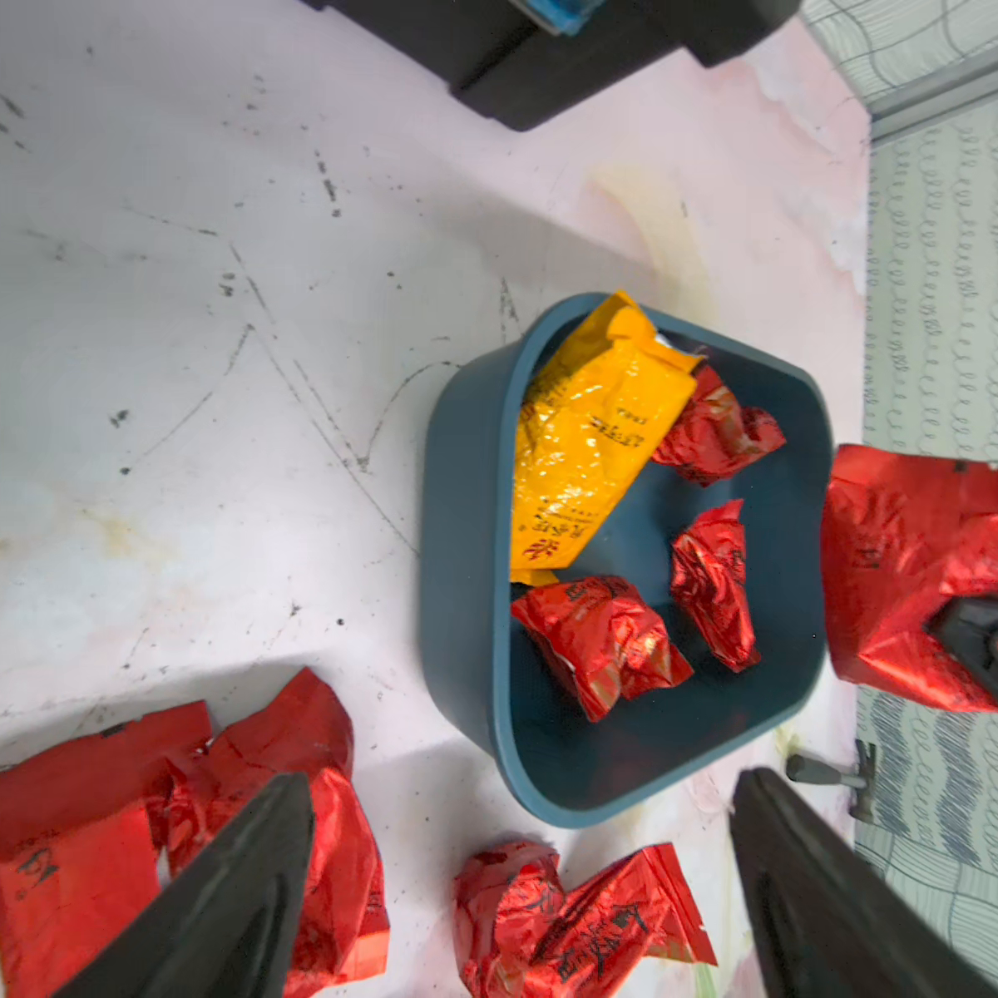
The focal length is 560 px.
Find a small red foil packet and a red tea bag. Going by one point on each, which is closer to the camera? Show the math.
Small red foil packet: pixel (708, 552), depth ~ 29.9 cm
Red tea bag: pixel (552, 958), depth ~ 24.9 cm
Depths: 24.9 < 29.9
Answer: red tea bag
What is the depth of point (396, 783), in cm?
20.9
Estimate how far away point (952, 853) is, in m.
0.534
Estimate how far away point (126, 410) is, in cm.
15.4
